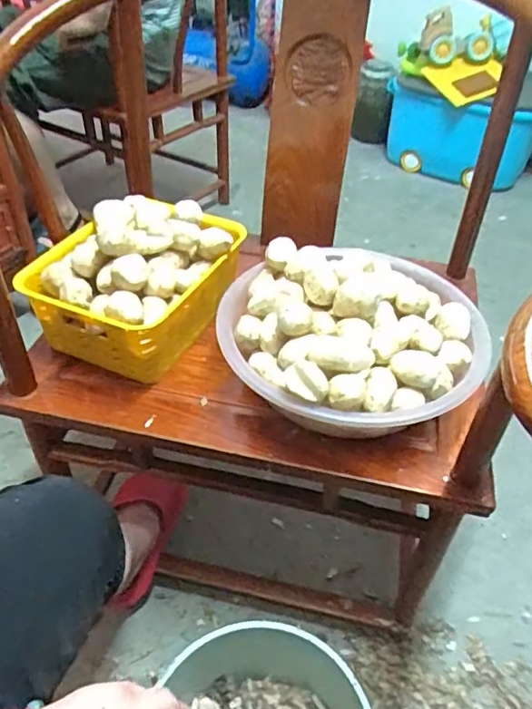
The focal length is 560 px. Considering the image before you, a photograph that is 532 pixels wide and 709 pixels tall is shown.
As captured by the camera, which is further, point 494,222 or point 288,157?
point 494,222

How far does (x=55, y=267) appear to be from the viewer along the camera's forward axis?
0.678m

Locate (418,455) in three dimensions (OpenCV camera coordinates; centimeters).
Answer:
(17.0, 11.3, 63.0)

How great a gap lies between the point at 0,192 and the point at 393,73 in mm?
1466

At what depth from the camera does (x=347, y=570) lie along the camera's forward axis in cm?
94.0

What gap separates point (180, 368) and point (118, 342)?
9.5 cm

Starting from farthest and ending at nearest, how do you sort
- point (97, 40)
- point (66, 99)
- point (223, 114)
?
point (223, 114) → point (66, 99) → point (97, 40)

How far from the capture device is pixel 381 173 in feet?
6.589

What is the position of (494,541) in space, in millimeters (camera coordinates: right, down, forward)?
(401, 330, 989)

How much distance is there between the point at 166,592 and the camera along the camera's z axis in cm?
88.5

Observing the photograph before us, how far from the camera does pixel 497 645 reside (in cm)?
85.1

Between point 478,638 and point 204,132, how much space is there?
4.441 feet

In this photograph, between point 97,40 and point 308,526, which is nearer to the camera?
point 308,526

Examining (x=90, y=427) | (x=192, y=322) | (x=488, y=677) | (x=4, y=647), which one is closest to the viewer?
(x=4, y=647)

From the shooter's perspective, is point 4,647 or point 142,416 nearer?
point 4,647

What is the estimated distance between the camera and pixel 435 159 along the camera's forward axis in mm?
1944

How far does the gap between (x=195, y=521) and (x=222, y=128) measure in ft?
3.637

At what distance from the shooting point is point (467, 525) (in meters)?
1.003

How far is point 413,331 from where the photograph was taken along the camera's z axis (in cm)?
60.4

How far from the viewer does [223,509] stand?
3.221 feet

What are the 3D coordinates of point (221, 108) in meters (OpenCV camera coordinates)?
(-0.125, -0.683, 1.559)

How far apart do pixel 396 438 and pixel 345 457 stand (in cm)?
6.2

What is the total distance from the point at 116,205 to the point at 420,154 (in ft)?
4.942
